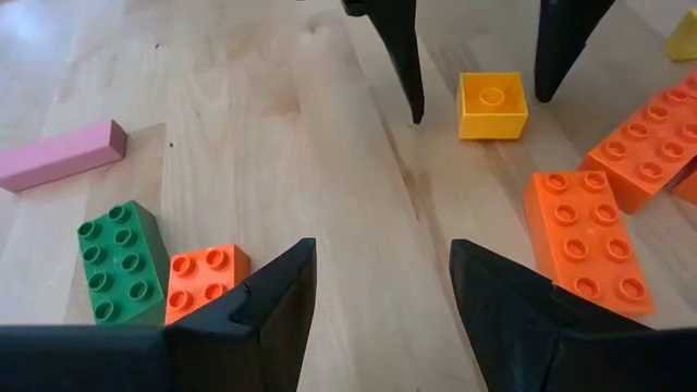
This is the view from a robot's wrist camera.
To grab the pink bar seen at column 63, row 156 from the side while staying clear of the small yellow block seen at column 492, row 107, approach from its right or left side, camera's view?
Left.
A stop to keep the pink bar seen at column 63, row 156 from being dragged toward the gripper should go on which side of the pink bar seen at column 63, row 156, left or right, in the camera's view?
Right.
